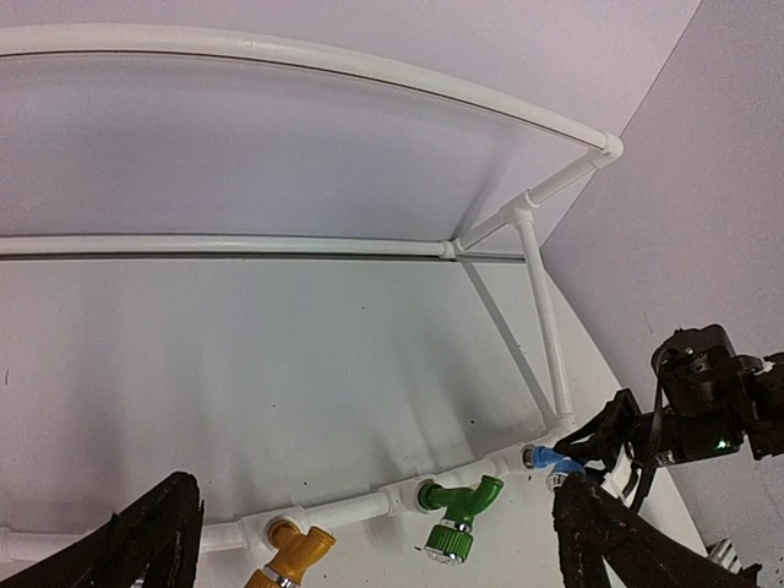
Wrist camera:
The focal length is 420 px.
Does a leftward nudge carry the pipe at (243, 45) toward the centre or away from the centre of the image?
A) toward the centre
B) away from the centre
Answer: B
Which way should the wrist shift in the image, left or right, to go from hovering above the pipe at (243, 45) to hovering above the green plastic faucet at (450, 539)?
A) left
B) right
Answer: B
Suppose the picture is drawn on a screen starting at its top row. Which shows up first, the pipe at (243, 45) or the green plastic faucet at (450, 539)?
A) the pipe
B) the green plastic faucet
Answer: A
